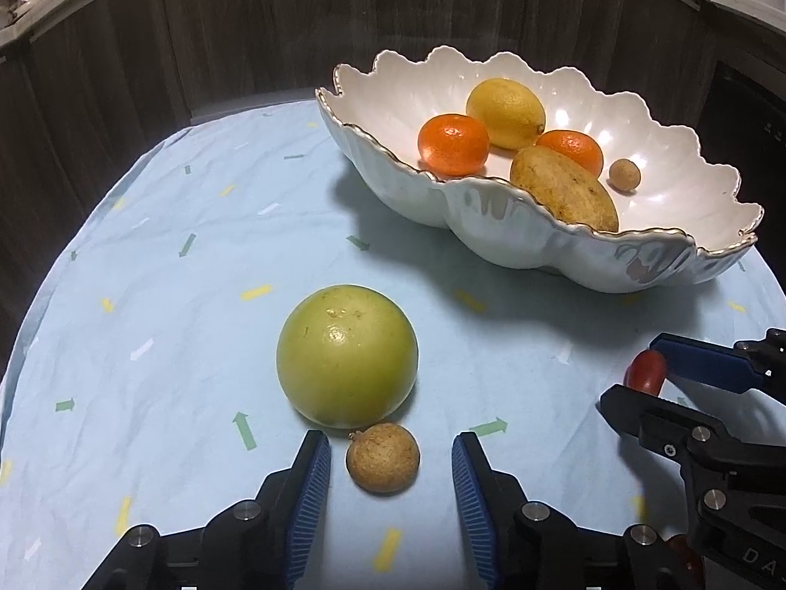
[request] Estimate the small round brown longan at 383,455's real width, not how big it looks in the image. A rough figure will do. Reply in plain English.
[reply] 1 inch, roughly.
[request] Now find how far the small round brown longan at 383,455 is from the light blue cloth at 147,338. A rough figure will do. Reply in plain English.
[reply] They're about 5 inches apart.
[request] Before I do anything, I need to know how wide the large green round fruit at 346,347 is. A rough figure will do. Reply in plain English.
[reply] Around 2 inches, I'd say.
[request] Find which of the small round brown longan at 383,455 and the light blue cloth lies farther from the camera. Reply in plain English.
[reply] It's the light blue cloth.
